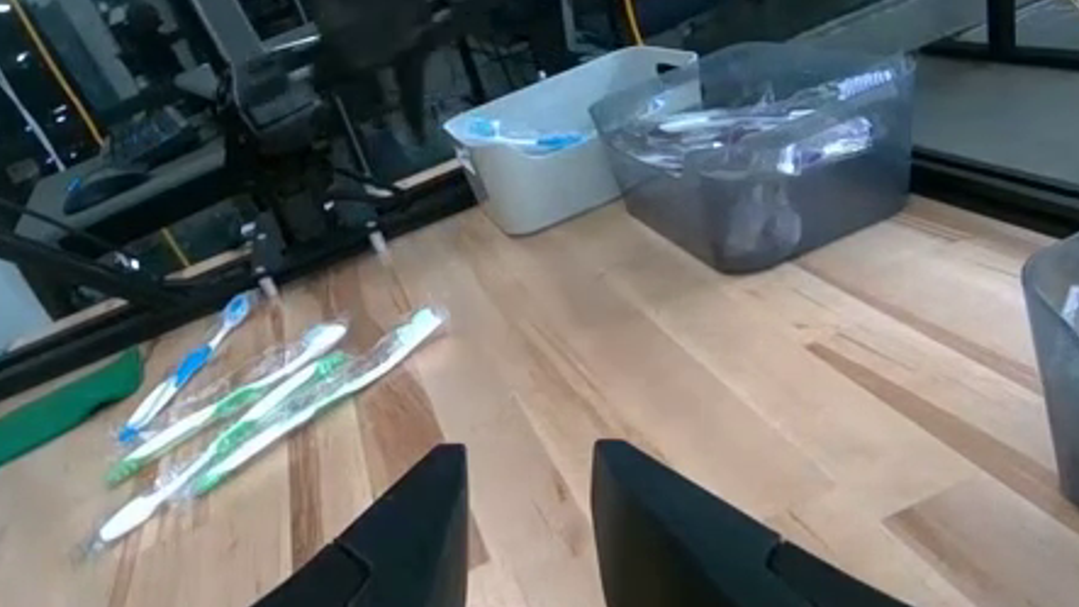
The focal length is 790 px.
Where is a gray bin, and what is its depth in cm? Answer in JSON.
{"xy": [751, 198], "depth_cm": 44.4}
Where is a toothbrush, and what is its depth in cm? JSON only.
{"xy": [237, 310], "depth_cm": 69.0}
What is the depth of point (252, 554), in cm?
38.8
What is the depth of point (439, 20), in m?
0.506
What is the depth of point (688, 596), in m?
0.072
